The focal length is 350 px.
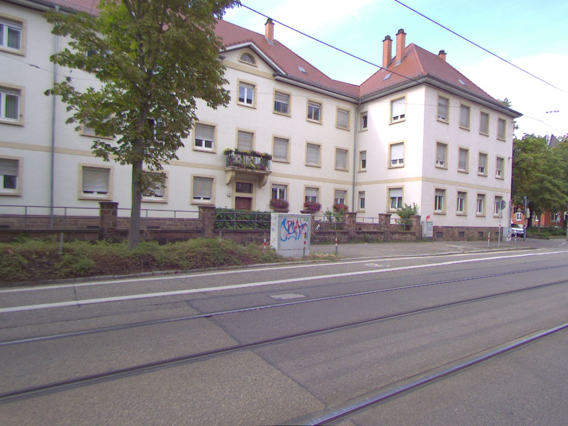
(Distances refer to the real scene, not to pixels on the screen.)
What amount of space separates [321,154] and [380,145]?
4353 millimetres

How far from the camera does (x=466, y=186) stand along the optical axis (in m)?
25.4

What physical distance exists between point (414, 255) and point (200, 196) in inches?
490

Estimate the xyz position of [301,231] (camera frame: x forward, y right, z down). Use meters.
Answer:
(12.49, 0.63, 0.63)

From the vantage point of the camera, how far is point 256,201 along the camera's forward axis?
2267 centimetres

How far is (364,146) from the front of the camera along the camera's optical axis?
86.9 feet

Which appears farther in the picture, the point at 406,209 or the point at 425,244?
the point at 406,209

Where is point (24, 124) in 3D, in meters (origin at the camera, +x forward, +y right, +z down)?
(16.16, -11.62, -3.83)

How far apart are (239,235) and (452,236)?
655 inches

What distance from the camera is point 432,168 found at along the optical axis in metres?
23.0

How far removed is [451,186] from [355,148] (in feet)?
24.7

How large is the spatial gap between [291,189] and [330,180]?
3642 mm

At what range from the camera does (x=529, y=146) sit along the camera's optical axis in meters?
34.5

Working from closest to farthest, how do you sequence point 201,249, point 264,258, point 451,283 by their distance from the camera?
point 451,283 → point 201,249 → point 264,258

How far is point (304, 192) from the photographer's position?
2499 centimetres

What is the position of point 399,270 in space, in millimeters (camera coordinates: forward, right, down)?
(9806, 3285, 1576)

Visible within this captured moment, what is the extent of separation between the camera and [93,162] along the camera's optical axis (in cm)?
1762

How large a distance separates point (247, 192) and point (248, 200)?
55 cm

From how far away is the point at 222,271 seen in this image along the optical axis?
8977 millimetres

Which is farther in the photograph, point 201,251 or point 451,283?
point 201,251

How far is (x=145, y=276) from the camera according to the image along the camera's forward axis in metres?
8.06

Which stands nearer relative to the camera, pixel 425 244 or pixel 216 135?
pixel 425 244

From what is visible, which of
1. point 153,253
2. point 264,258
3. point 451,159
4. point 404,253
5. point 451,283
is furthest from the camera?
point 451,159
